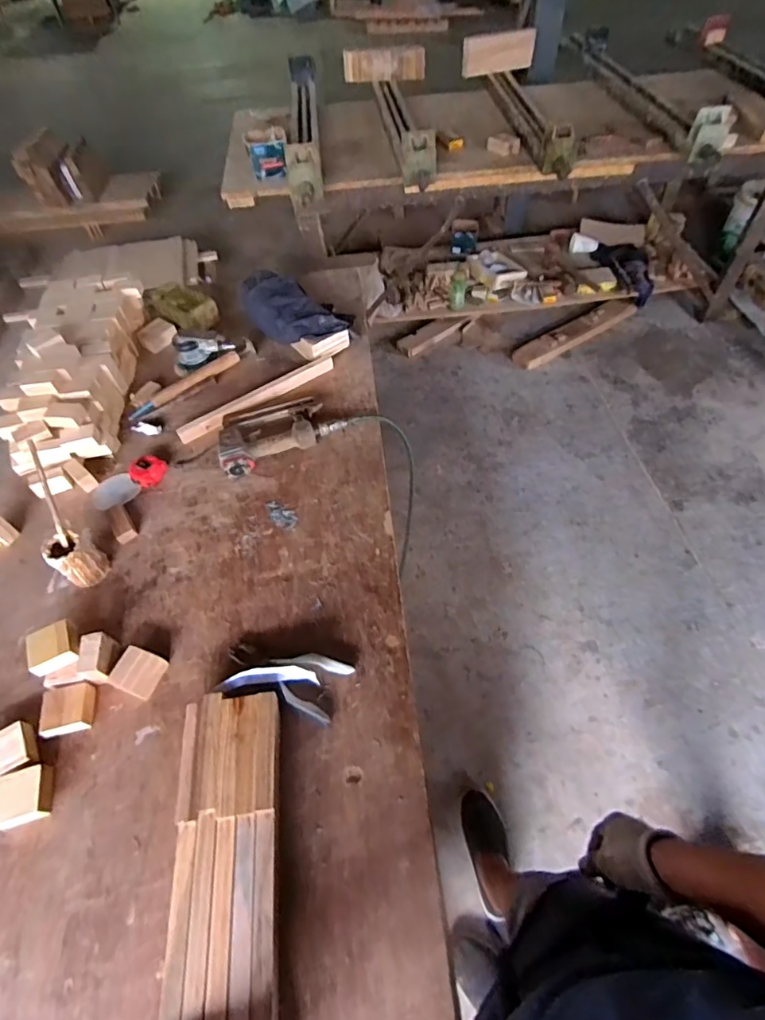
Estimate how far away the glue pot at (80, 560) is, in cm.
87.3
